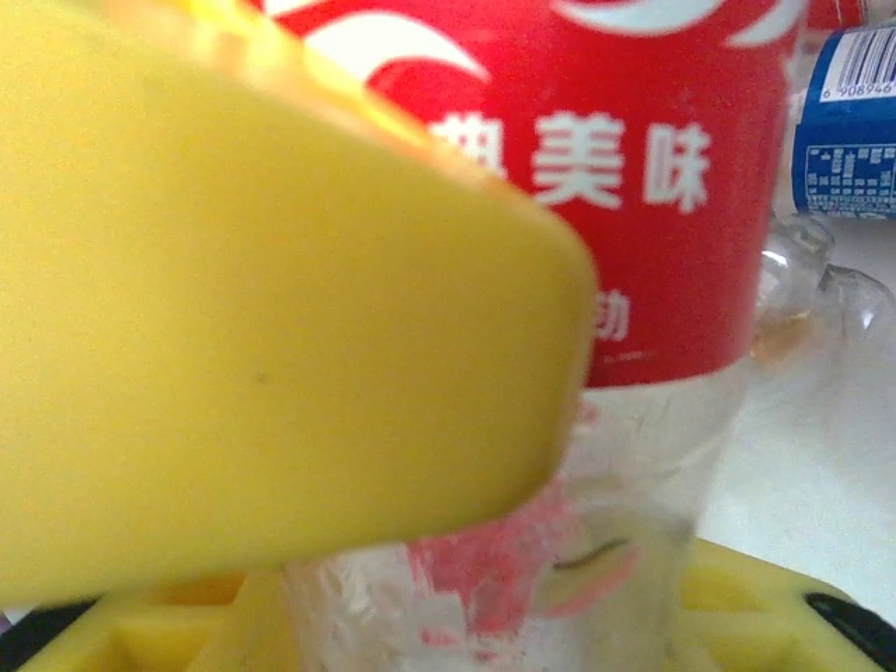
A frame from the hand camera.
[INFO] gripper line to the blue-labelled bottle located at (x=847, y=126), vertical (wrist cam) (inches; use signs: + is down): -2.2
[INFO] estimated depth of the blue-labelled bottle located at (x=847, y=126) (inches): 6.0
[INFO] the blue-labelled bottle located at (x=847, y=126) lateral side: right
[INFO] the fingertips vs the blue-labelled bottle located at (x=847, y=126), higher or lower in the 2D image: lower
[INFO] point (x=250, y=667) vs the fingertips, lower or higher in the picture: lower
